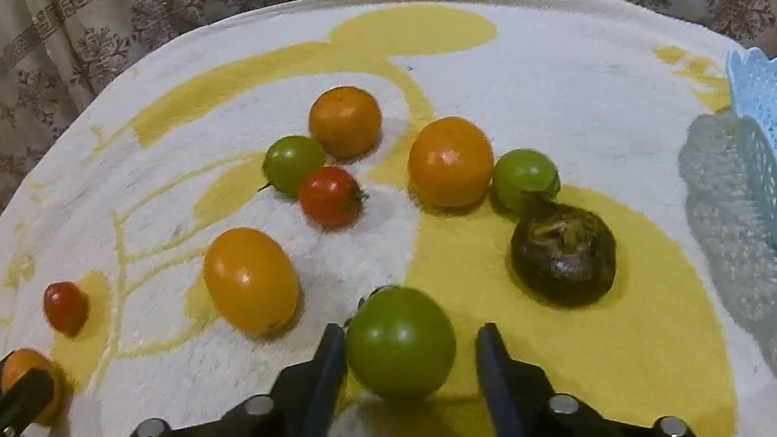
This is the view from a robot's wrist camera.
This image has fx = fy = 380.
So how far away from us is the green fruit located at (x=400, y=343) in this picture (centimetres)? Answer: 10.3 centimeters
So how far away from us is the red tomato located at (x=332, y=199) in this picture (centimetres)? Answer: 15.4 centimeters
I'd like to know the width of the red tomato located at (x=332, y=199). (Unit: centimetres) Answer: 2.7 centimeters
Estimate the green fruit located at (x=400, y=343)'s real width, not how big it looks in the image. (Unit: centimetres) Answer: 3.3 centimeters
